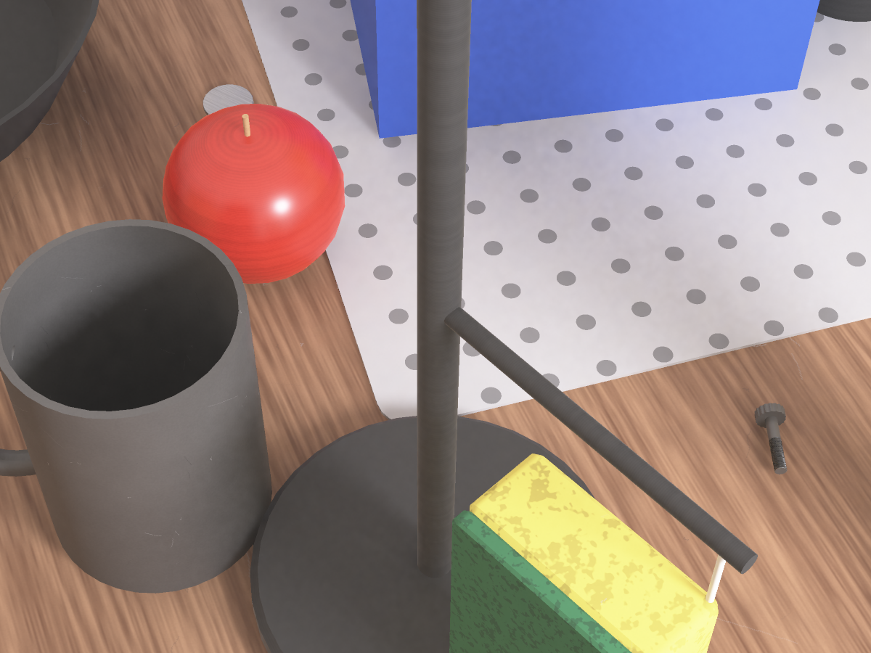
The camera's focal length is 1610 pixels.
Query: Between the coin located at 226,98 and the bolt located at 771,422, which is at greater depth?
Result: The coin is deeper.
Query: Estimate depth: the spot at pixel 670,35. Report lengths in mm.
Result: It's 721 mm away.
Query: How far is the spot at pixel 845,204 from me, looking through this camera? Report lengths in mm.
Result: 717 mm.
